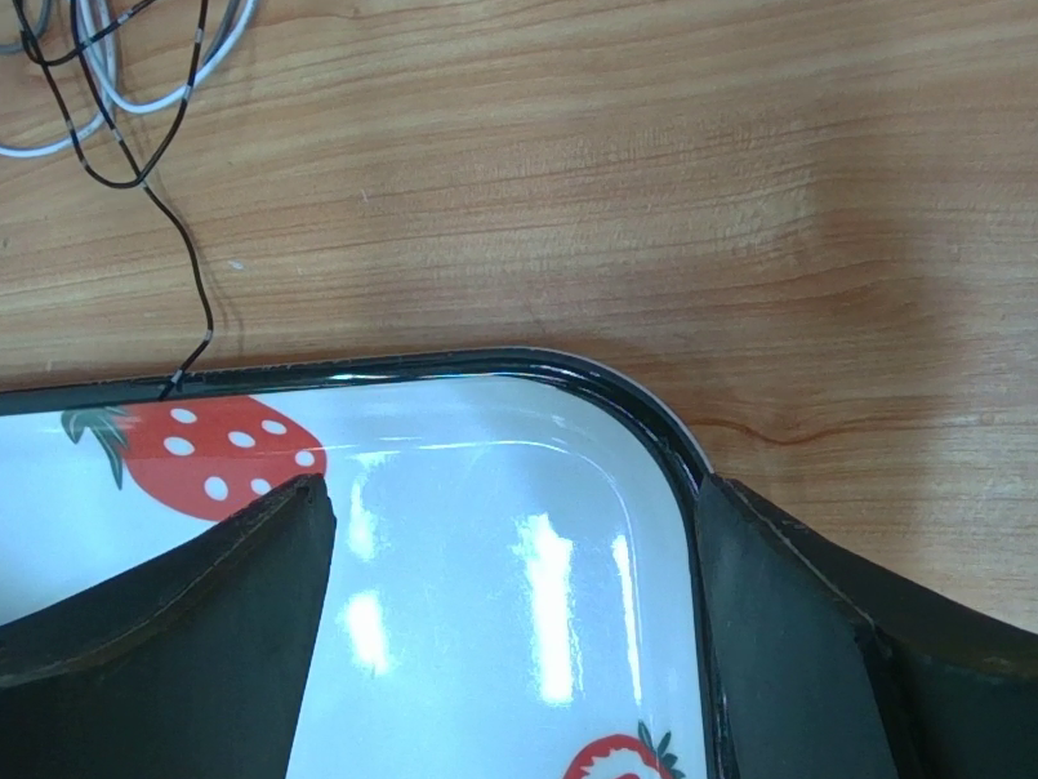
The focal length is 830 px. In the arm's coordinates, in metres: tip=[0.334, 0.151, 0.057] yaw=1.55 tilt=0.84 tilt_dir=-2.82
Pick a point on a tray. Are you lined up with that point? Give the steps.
Tray: at (473, 426)
Where the gripper would land if lowered vertically: (570, 466)
Error right in the picture ≈ -0.022 m
Error up in the picture ≈ 0.008 m
Picture right, in the arm's axes = (cos(yaw), sin(yaw)) = (cos(1.55), sin(1.55)) = (0.021, 1.000)
Picture up, in the arm's axes = (-sin(yaw), cos(yaw)) = (-1.000, 0.021)
Move = error right × picture right + error up × picture up = -0.022 × (0.021, 1.000) + 0.008 × (-1.000, 0.021) = (-0.008, -0.022) m
Goal = tip + move = (0.334, 0.151) + (-0.008, -0.022) = (0.326, 0.129) m
Length of the move = √((-0.008)² + (-0.022)²) = 0.023 m
Lined up (within 0.02 m)? 0.023 ≥ 0.02, so no
